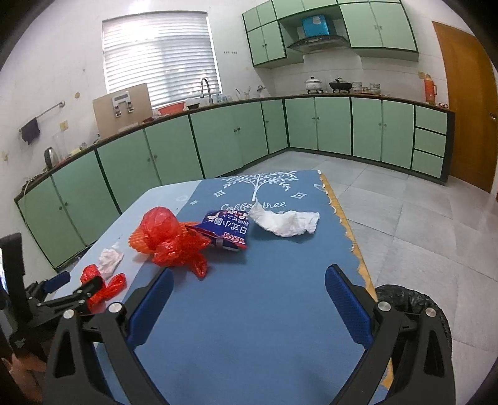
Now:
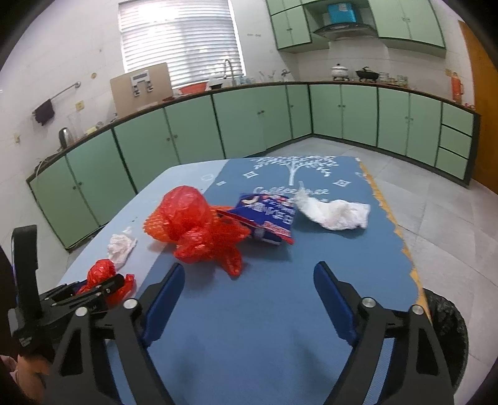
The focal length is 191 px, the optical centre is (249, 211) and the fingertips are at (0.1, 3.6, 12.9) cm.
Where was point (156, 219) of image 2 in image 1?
[138, 235]
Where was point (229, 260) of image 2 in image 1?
[196, 264]
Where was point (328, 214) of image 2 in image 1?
[281, 224]
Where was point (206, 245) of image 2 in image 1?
[176, 252]
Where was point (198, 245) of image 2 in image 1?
[170, 252]
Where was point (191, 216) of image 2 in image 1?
[164, 231]
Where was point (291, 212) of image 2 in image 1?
[245, 224]
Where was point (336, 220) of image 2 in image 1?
[287, 228]
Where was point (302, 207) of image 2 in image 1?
[257, 219]
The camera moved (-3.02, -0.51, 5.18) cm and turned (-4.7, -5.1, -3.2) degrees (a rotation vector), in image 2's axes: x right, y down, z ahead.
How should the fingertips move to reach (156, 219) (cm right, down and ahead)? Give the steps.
Match in image 1: (138, 235)
Lens distortion: too large to triangulate
Depth ≈ 25.3 cm
Right of the camera ≈ -13.4 cm
Down from the camera ≈ 1.1 cm
From the fingertips = (right, down, depth) − fingertips = (-13.4, 1.1, 25.3) − (0.1, 3.6, 12.9) = (-13.5, -2.5, 12.4) cm
Would closing now pinch that exact spot? no
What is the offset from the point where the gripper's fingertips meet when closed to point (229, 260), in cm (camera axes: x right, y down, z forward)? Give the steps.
Match in image 1: (196, 264)
Lens distortion: too large to triangulate
Depth ≈ 20.3 cm
Right of the camera = (x − centre x) × depth ÷ focal length = (229 − 249) × 20.3 ÷ 191 = -2.1 cm
Down from the camera = (y − centre y) × depth ÷ focal length = (260 − 211) × 20.3 ÷ 191 = 5.2 cm
From the fingertips = (right, down, depth) − fingertips = (-2.1, 5.2, 20.3) − (0.1, 3.6, 12.9) = (-2.2, 1.6, 7.4) cm
Would closing now pinch that exact spot? no
